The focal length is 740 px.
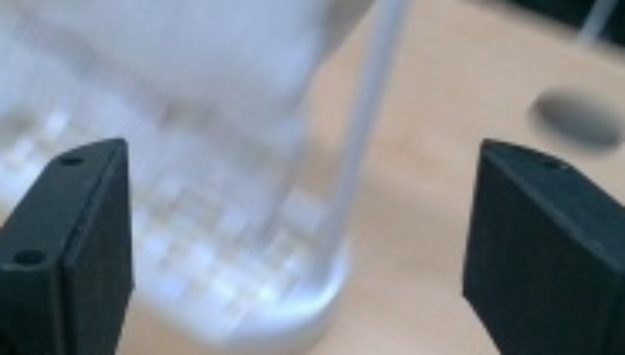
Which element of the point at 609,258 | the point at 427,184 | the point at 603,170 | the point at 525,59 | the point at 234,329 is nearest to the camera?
the point at 609,258

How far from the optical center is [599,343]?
7.9 cm

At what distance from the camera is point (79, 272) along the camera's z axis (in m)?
0.07

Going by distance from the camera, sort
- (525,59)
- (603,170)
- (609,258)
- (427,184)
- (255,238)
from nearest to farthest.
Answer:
(609,258), (255,238), (427,184), (603,170), (525,59)

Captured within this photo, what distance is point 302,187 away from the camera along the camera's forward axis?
0.33 metres

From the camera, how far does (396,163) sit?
1.155 feet

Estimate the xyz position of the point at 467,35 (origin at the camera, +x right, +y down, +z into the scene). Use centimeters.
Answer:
(9.1, -8.5, 44.9)

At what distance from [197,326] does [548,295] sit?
179 millimetres

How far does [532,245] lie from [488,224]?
14 mm

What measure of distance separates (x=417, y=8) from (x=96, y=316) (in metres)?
0.41

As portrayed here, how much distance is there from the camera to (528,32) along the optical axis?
18.30 inches

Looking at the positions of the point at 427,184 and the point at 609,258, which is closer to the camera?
the point at 609,258

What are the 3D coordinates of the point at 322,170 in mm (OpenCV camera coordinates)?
(4, -3, 341)

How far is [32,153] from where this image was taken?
0.976 feet

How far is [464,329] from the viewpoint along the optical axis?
0.29 m

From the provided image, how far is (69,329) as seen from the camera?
72 mm

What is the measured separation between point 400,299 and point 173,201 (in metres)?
0.10

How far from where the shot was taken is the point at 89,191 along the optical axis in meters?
0.09

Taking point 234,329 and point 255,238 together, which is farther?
point 255,238

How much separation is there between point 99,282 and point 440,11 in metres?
0.41

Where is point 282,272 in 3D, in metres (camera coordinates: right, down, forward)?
(-0.012, 0.035, 0.276)

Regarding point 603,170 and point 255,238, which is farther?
point 603,170
